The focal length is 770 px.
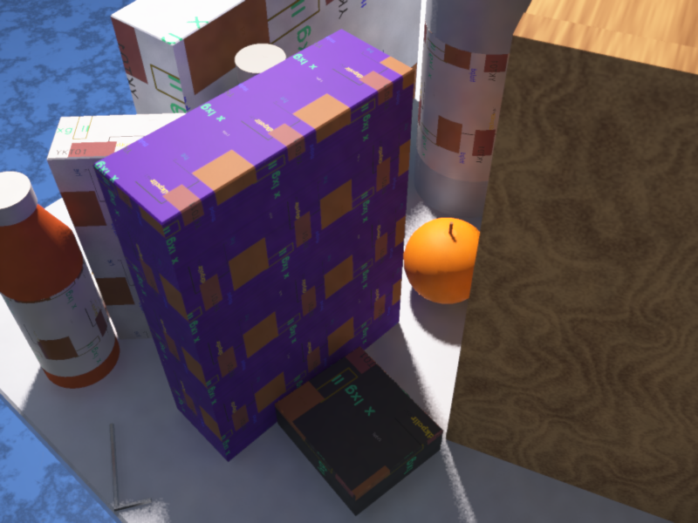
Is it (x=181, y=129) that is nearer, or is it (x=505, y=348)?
(x=181, y=129)

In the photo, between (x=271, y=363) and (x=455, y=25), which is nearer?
(x=271, y=363)

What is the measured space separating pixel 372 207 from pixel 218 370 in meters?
0.13

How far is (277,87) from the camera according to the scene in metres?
0.39

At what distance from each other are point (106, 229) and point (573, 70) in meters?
0.30

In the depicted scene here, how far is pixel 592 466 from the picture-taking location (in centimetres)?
45.3

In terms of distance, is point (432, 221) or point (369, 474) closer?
point (369, 474)

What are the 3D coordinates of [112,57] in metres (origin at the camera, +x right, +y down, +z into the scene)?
(-0.646, -0.556, 2.106)

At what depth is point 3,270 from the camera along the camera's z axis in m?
0.44

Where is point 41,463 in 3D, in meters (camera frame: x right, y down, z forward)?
(-0.523, 0.343, 1.312)

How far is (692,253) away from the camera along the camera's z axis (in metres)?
0.31

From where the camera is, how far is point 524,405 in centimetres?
43.7

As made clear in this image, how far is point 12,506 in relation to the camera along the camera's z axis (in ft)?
4.14

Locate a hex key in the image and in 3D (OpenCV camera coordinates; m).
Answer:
[115, 477], at (-0.146, 0.135, 0.481)

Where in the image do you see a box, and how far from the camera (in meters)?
(269, 230), 0.384 meters

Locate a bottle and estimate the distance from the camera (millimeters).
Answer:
(51, 290), 455 millimeters

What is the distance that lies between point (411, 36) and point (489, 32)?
0.18 m

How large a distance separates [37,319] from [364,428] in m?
0.21

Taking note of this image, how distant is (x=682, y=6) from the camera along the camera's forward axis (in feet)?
0.95

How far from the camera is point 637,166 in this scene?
0.965 ft
